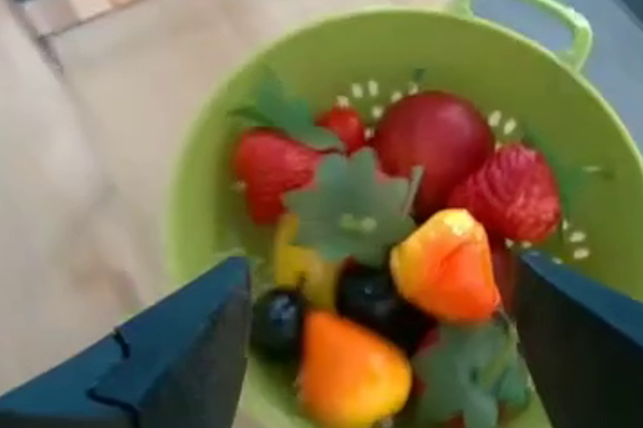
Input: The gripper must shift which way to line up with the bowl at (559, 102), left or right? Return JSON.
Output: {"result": "right"}
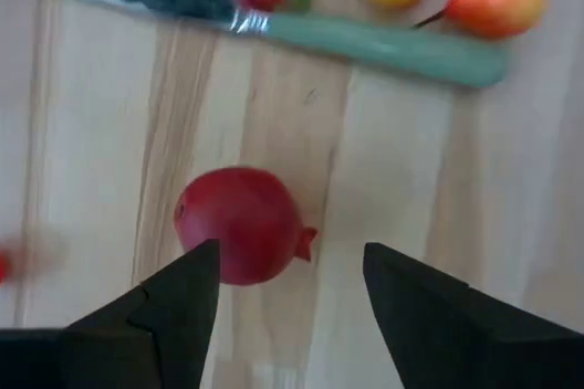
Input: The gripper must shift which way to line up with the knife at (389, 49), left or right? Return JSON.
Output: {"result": "right"}
